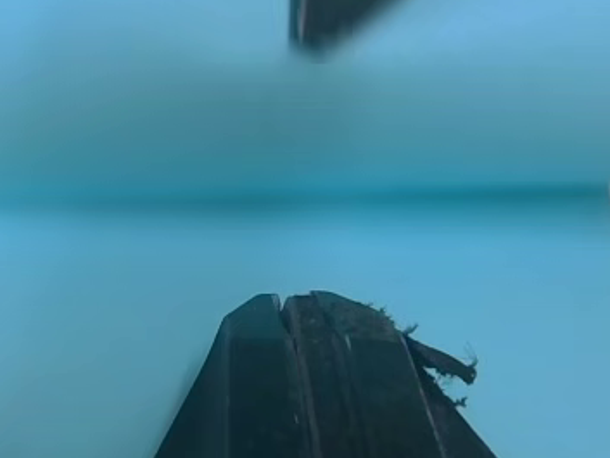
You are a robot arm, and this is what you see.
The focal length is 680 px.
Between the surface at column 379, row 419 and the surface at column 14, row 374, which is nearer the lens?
the surface at column 379, row 419
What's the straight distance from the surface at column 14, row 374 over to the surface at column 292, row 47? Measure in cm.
6.1 centimeters
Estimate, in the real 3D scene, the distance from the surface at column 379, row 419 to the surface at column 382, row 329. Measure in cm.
1.4 centimeters
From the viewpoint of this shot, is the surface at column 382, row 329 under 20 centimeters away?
yep
